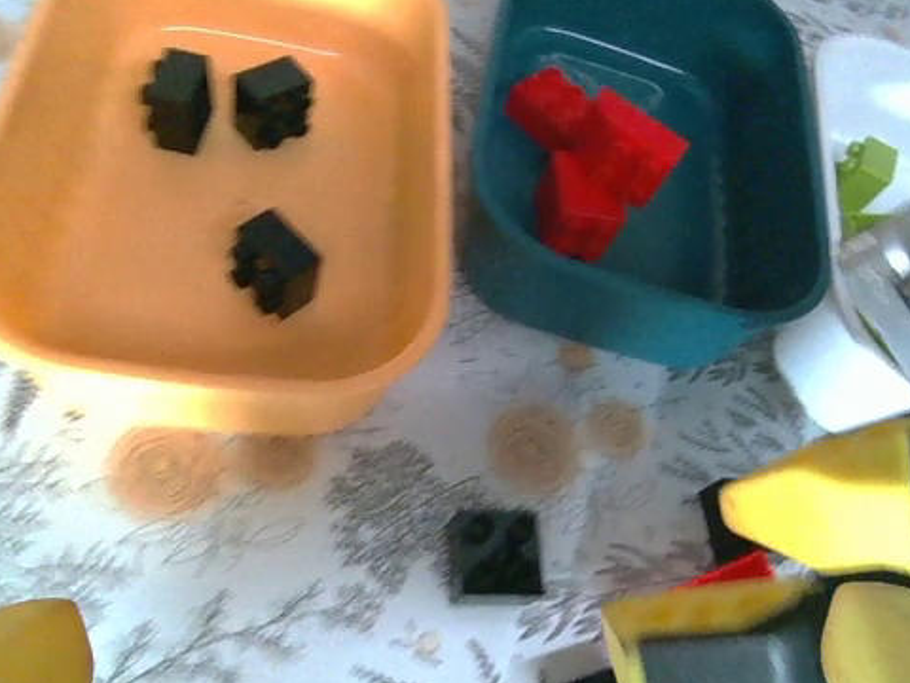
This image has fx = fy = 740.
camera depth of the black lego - 26.8 cm.
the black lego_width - 3.4 cm.
